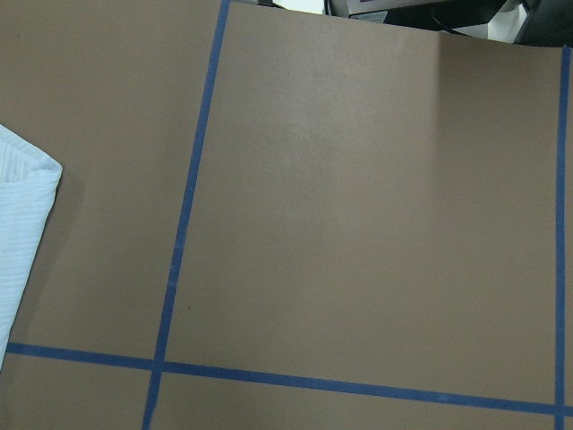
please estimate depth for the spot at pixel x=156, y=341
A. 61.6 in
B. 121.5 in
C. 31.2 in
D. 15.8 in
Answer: D. 15.8 in
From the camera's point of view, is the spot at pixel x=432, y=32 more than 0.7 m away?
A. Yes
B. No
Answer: B. No
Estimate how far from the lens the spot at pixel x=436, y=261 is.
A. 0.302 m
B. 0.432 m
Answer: B. 0.432 m
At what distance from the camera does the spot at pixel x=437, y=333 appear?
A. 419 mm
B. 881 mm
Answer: A. 419 mm
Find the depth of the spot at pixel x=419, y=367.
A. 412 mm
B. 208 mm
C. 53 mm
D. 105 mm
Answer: A. 412 mm
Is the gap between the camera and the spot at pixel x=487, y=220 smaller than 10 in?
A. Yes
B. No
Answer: B. No
